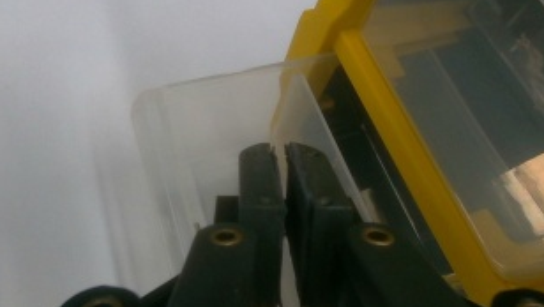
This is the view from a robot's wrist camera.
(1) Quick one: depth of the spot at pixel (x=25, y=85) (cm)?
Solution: 25.8 cm
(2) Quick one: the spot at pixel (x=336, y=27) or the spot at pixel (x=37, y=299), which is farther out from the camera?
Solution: the spot at pixel (x=37, y=299)
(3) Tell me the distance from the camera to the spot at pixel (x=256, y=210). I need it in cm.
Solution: 7.8 cm
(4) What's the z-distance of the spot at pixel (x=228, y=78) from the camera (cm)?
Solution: 17.0 cm
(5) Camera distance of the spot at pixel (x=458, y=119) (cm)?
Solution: 14.6 cm
